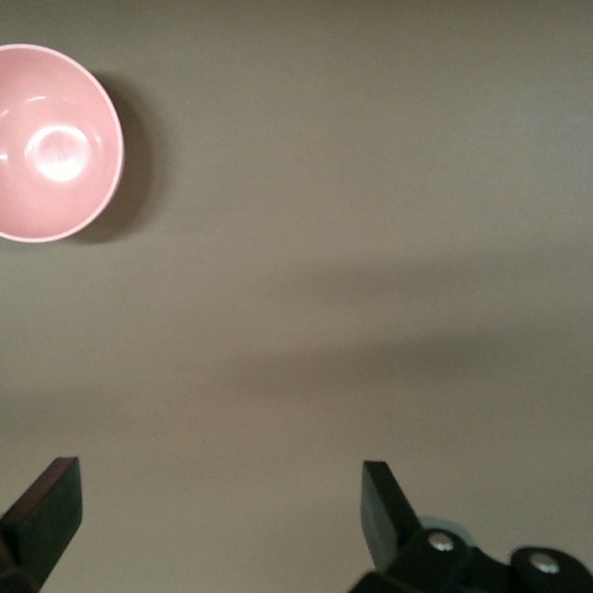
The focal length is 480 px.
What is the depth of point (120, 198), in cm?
39.6
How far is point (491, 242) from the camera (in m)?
0.398
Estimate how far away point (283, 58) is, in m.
0.377
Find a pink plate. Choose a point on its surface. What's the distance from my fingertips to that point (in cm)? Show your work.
Where the fingertips would meet: pixel (226, 472), depth ≈ 16.4 cm
Pink plate: pixel (27, 135), depth ≈ 37.4 cm
Forward = object depth − fingertip depth = 37.4 − 16.4 = 21.0 cm
Right of the fingertips ≈ -17.0 cm
Down from the fingertips ≈ -18.8 cm
Distance = √(forward² + right² + down²) = √(21.0² + (-17.0)² + (-18.8)²) = 32.9 cm
